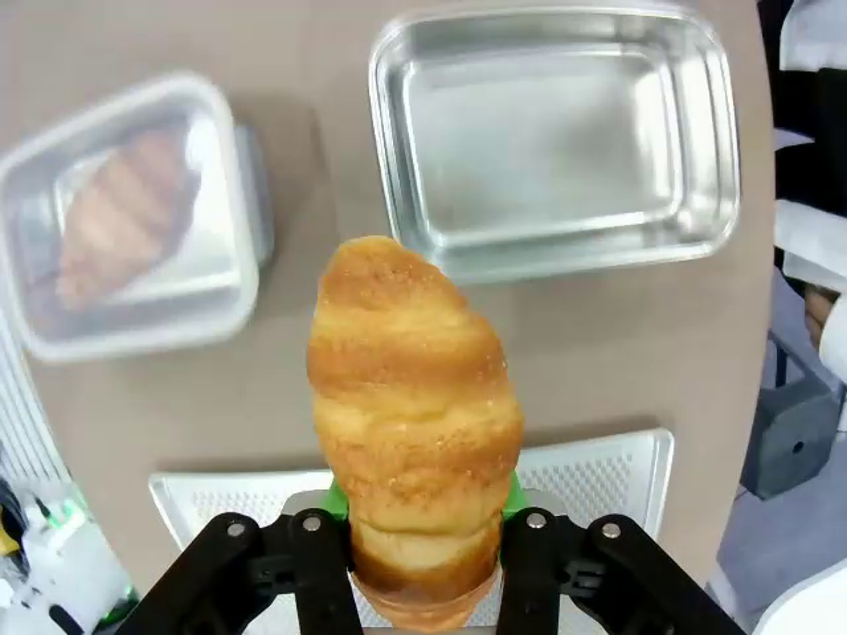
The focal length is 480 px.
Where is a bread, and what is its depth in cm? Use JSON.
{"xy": [412, 451], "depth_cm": 9.7}
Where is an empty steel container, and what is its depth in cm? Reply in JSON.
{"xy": [557, 132], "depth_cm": 25.5}
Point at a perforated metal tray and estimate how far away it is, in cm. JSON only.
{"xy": [596, 476], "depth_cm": 33.2}
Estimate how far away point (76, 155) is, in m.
0.239
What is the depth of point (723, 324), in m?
0.293
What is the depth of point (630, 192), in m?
0.263
